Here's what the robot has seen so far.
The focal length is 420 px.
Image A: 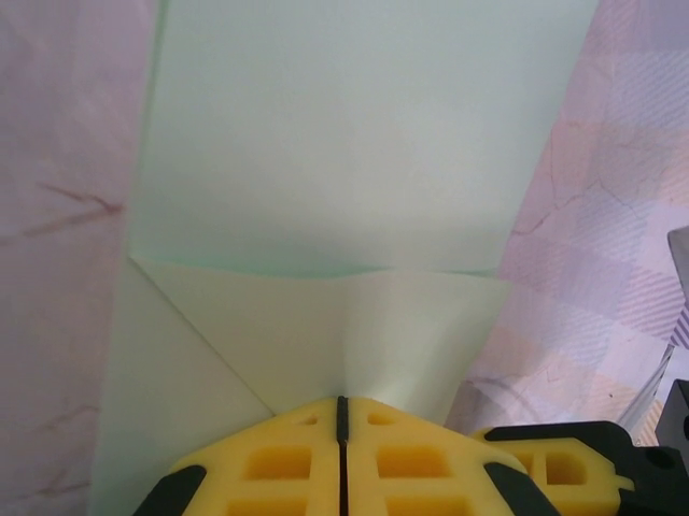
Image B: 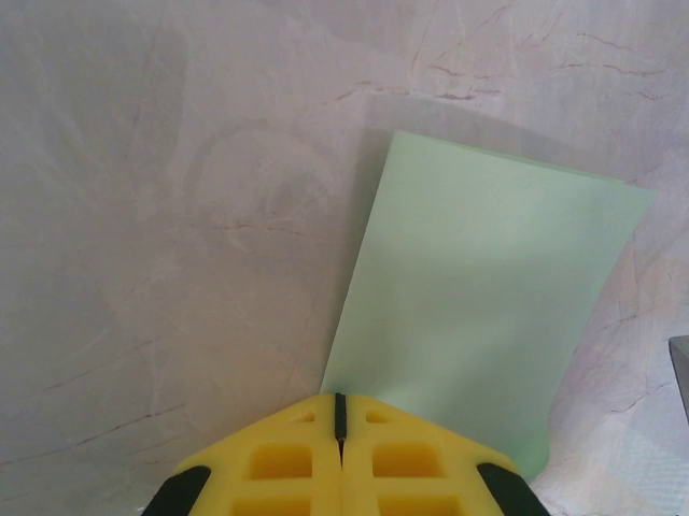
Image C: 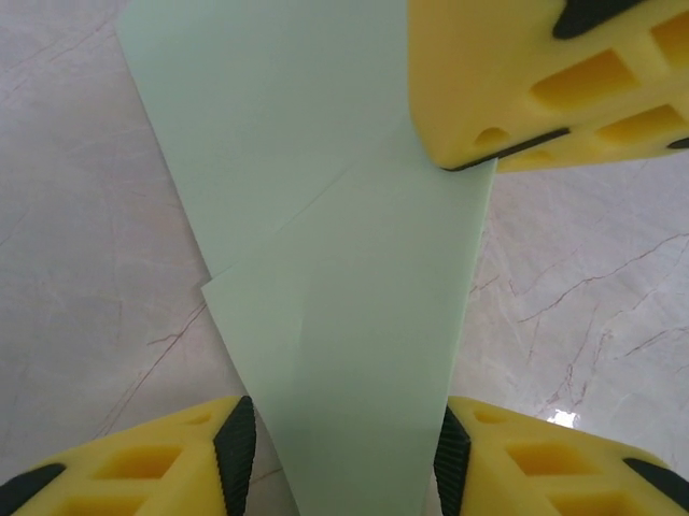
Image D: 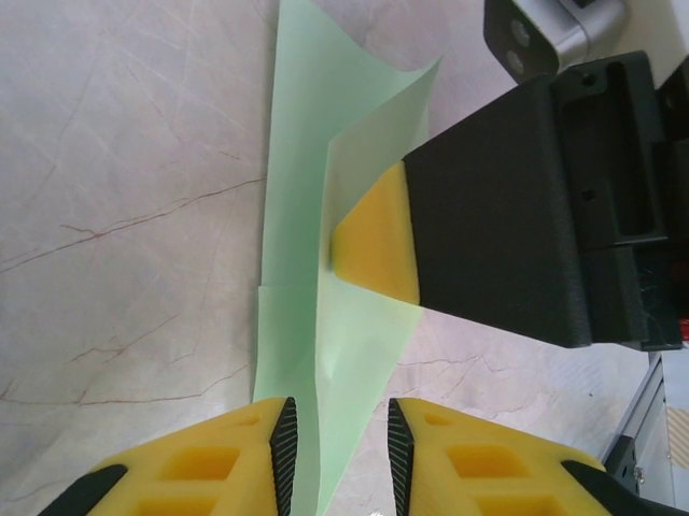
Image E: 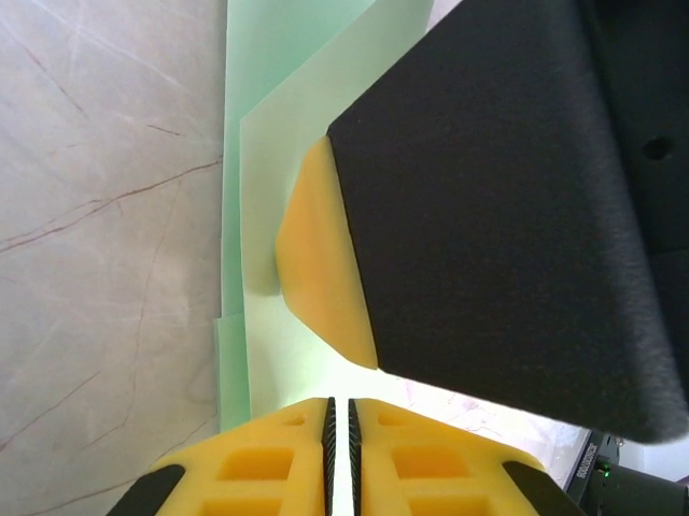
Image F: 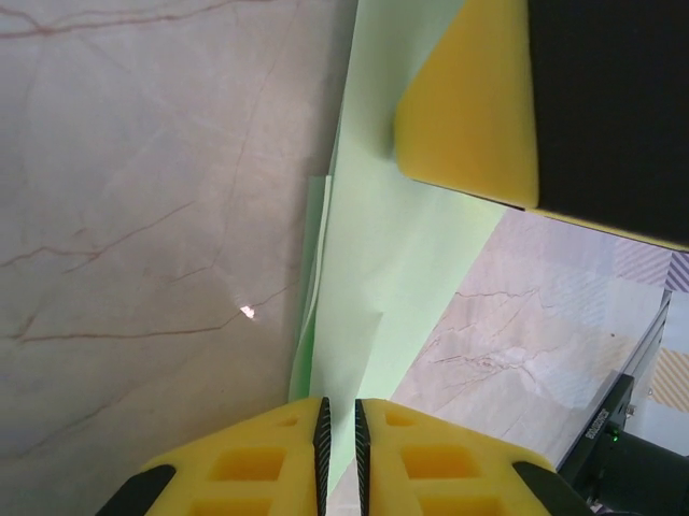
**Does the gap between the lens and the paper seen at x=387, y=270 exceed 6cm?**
Yes.

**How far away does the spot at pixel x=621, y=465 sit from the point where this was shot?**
Roughly 32.4cm.

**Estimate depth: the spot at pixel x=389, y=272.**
Roughly 11.0cm.

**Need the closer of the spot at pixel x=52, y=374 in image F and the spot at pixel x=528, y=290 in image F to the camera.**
The spot at pixel x=52, y=374 in image F.

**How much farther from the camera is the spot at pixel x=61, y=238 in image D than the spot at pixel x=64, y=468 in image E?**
2.2cm.

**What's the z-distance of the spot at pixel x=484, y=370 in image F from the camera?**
Roughly 17.1cm.

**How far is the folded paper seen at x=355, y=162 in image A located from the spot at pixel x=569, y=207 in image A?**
Roughly 10.9cm.

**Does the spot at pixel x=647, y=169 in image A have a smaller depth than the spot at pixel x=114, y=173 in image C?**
No.

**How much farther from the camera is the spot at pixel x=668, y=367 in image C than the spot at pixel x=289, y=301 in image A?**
5.1cm.

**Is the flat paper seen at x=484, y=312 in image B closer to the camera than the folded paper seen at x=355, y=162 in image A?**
No.

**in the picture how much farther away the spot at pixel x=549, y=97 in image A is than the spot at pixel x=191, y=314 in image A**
Roughly 5.2cm.

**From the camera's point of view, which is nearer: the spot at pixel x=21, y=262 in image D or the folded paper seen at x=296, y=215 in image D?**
The spot at pixel x=21, y=262 in image D.

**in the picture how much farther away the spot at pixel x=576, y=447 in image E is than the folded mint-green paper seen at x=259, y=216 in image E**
Roughly 23.8cm.

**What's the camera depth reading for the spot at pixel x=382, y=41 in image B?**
Roughly 7.3cm.

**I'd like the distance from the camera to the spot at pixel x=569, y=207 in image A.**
Roughly 14.8cm.

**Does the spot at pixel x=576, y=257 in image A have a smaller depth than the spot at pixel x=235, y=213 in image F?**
No.

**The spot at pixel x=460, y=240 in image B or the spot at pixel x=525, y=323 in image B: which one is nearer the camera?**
The spot at pixel x=460, y=240 in image B.

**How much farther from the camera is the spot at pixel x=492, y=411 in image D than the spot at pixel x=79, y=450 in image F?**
17.2cm.

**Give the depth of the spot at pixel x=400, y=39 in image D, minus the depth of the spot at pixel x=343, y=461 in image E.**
6.1cm.

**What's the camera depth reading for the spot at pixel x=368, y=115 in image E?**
Roughly 6.3cm.

